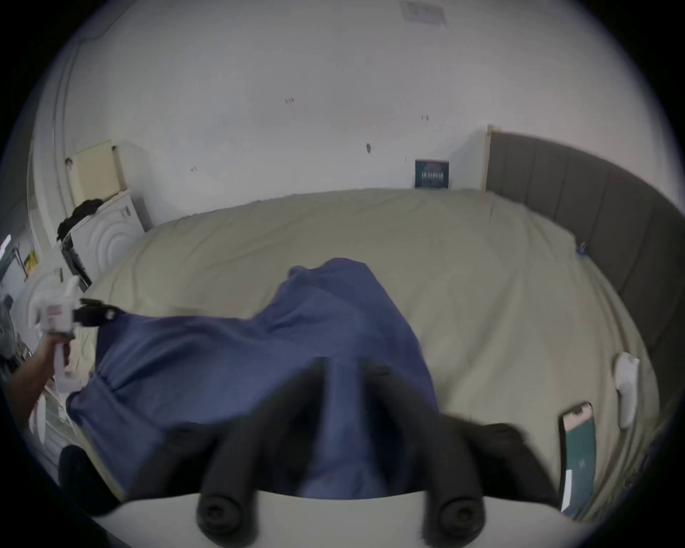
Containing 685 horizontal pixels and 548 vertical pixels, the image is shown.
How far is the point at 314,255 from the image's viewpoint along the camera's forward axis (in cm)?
40.9

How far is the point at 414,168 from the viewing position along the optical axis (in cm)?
85.0

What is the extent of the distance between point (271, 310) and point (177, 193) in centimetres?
130.0

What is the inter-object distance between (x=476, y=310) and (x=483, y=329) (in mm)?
34

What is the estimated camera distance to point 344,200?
2.298 ft

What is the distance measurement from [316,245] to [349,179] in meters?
0.61

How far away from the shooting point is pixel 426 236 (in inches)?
16.98

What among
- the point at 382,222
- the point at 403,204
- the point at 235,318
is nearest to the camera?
the point at 235,318

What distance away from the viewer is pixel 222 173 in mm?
885

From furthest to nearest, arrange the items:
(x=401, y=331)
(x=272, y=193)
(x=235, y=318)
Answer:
(x=272, y=193) → (x=235, y=318) → (x=401, y=331)

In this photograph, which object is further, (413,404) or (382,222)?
(382,222)

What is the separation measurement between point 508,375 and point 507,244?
0.33 m

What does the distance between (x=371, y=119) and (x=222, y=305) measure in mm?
919

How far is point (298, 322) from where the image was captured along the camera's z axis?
24.7cm

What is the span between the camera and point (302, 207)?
684 millimetres

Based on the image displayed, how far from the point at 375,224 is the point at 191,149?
1.13 metres

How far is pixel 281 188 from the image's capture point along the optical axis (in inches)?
37.05

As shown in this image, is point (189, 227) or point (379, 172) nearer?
point (189, 227)

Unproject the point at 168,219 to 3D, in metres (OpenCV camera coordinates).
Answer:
(-1.224, -0.385, 1.047)

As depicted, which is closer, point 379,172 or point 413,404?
point 413,404

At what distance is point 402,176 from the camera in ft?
2.89

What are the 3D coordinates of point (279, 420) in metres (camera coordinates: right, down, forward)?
(-0.022, 0.051, 0.056)

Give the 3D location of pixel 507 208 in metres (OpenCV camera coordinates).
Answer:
(0.561, -0.223, 0.517)
